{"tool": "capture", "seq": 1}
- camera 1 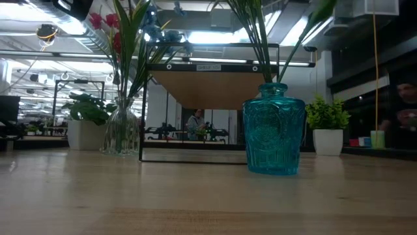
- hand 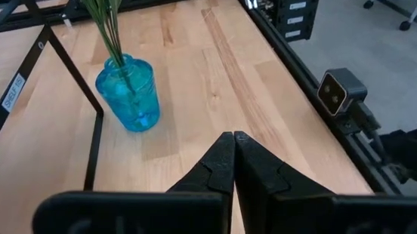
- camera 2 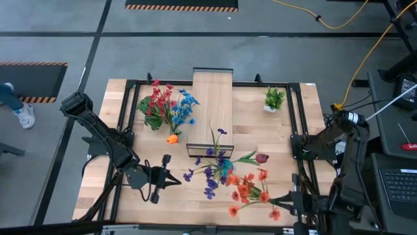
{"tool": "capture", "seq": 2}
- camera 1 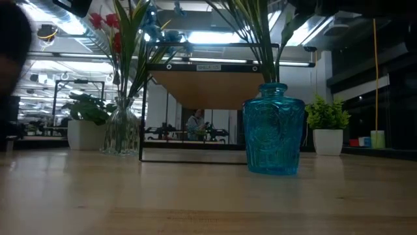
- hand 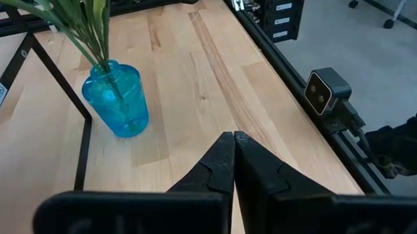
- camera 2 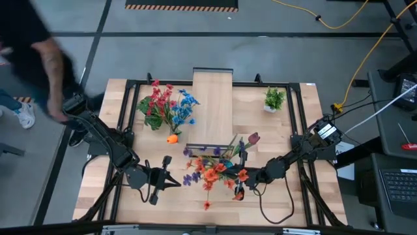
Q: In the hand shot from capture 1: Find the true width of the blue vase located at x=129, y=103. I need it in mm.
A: approximately 68 mm
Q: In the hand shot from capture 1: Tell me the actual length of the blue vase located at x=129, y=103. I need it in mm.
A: approximately 107 mm
